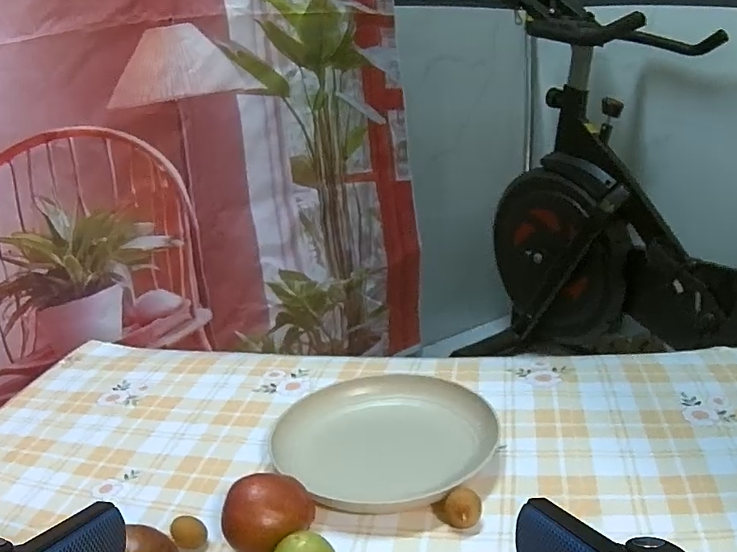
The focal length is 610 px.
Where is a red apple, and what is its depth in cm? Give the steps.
Pixel: (265, 514)
Endpoints: (226, 541), (299, 484)
Size in the image = √((299 - 226)² + (541 - 484)²) = 93 px
Physical size ≈ 6.6 cm
Distance from the camera = focal length · physical size / size in the image = 610 · 6.6 / 93 = 43.3 cm
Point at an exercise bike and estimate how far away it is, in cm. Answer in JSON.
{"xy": [631, 236], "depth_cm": 130.0}
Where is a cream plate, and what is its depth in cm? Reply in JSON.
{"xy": [385, 441], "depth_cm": 53.4}
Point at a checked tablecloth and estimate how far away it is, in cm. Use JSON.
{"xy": [631, 445], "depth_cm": 47.7}
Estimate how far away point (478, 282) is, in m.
1.79
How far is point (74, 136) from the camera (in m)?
0.77
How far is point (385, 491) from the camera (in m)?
0.47
